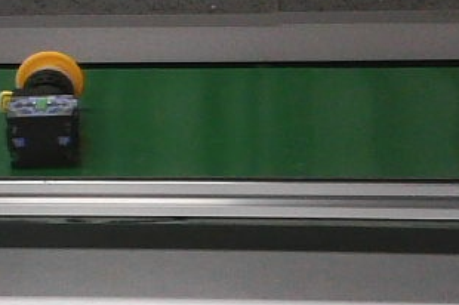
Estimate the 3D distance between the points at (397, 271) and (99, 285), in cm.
16.1
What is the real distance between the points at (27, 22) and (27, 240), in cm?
31.0
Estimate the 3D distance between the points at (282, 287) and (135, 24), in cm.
36.5
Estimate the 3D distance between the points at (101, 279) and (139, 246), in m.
0.04
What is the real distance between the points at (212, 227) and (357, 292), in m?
0.10
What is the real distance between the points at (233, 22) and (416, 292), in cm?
36.1
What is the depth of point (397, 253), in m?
0.41
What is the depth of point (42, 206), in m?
0.37
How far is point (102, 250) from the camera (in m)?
0.42
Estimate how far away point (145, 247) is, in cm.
42.1
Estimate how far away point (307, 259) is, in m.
0.41
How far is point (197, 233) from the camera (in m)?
0.43
